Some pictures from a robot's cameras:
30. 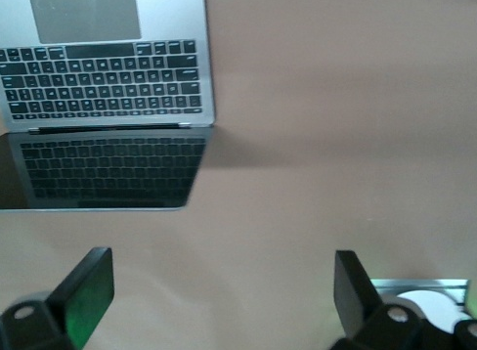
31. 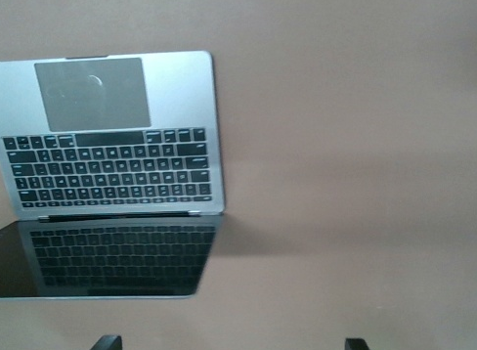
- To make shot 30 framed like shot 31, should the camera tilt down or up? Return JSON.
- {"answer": "up"}
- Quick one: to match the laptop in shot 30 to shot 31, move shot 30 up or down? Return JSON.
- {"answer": "down"}
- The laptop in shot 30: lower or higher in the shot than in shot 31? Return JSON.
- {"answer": "higher"}
